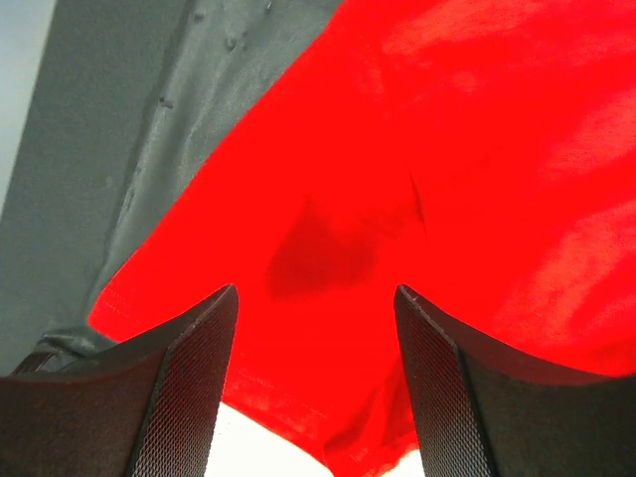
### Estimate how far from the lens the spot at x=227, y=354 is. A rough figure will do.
13 cm

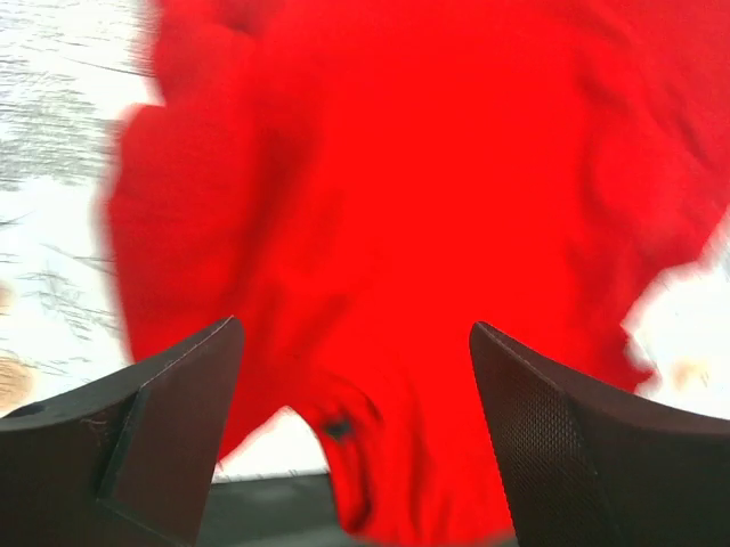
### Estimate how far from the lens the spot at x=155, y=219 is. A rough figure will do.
20 cm

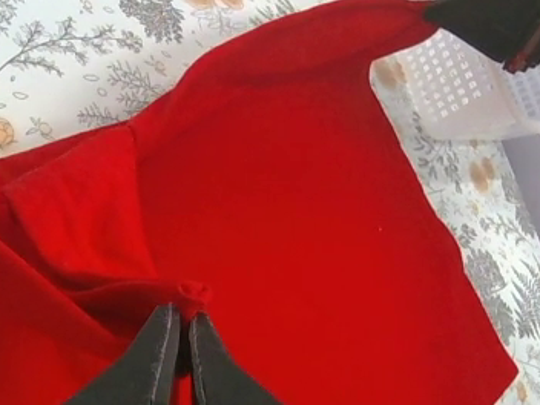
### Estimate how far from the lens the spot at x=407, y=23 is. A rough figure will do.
55 cm

